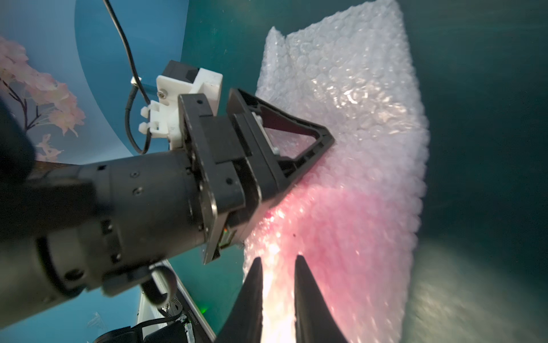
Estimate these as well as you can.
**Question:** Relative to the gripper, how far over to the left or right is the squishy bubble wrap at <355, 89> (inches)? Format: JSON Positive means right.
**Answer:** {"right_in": 2.4}

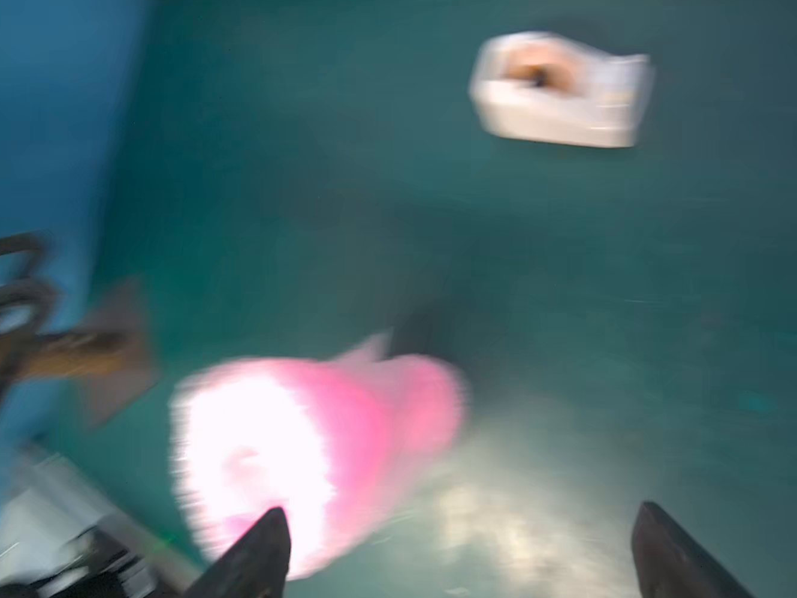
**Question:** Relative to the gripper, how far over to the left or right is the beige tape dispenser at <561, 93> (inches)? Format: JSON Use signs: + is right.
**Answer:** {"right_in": 3.2}

